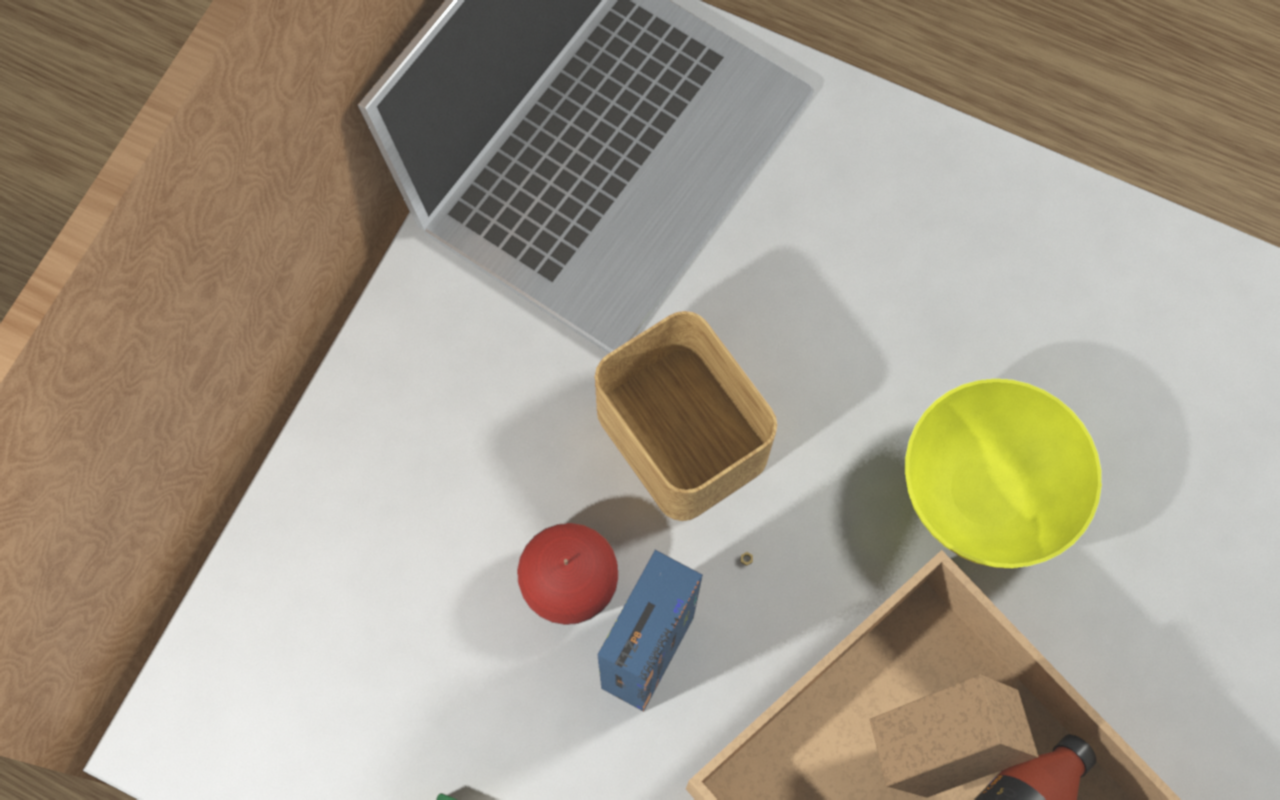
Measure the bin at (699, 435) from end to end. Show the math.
True size ~ 14.6 cm
Opposite edges: (631, 339), (737, 489)
Apparent size = sqrt((737 - 631)**2 + (489 - 339)**2) = 184 px
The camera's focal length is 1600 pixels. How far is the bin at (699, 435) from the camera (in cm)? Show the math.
Depth = focal length * true size / apparent size = 1600 * 14.6 / 184 = 127.0 cm
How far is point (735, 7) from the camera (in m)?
2.232
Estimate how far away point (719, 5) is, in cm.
223.2
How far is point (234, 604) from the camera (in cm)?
128.3
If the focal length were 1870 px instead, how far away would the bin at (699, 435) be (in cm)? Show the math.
Depth = focal length * true size / apparent size = 1870 * 14.6 / 184 = 148.4 cm
